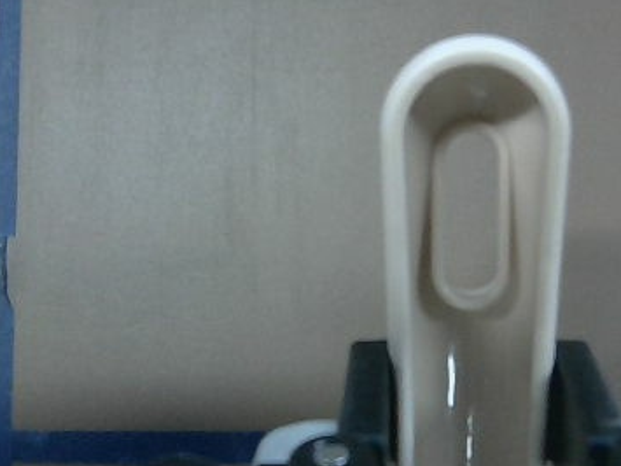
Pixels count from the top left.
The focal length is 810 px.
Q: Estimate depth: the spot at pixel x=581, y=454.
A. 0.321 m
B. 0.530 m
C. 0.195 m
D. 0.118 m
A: D
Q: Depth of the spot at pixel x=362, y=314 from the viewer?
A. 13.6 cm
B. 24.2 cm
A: B
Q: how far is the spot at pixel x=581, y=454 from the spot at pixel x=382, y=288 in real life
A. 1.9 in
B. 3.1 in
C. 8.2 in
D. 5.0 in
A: D
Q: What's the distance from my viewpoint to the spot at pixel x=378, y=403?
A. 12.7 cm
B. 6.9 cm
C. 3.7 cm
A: A
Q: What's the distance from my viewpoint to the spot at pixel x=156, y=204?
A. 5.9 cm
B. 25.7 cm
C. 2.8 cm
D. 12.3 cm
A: B
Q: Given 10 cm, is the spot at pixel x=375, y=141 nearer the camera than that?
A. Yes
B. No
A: B
